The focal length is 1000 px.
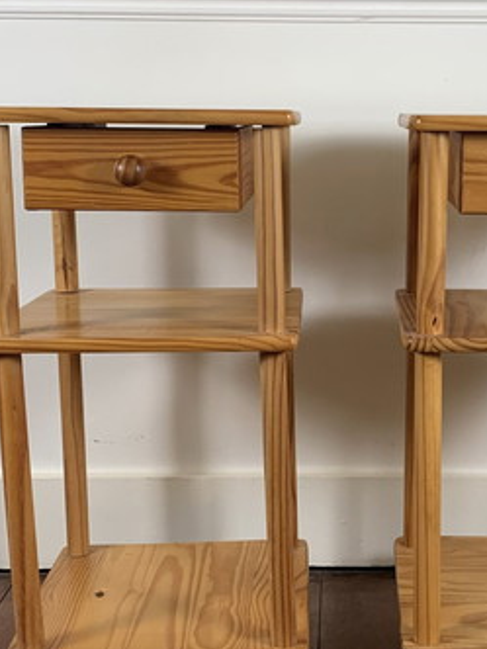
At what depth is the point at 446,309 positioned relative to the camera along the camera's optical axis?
1.42m

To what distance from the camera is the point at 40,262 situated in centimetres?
180

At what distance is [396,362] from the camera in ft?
5.80

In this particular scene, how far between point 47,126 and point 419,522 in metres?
0.70

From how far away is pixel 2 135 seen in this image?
1.27 m

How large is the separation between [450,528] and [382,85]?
80 cm

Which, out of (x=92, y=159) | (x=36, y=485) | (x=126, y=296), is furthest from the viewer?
(x=36, y=485)

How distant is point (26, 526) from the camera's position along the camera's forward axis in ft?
4.50

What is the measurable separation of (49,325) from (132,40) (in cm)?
59

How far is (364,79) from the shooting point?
168 cm

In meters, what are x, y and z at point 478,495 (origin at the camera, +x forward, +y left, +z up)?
(1.78, -0.42, -0.31)

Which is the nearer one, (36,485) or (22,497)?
(22,497)

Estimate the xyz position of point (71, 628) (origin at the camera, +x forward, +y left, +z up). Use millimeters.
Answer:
(1442, 237, -425)

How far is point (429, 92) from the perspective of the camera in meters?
1.67

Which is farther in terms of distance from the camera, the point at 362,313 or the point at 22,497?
the point at 362,313

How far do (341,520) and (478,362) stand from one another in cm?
38

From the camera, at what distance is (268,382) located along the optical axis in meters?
1.30

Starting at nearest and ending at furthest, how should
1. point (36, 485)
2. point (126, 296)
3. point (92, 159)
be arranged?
1. point (92, 159)
2. point (126, 296)
3. point (36, 485)

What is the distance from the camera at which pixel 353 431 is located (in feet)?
5.88

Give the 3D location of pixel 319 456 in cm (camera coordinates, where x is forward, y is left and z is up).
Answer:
(181, -14, -24)

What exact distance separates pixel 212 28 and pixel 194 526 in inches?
34.4

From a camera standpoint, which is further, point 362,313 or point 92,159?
point 362,313

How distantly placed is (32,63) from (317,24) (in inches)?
19.0
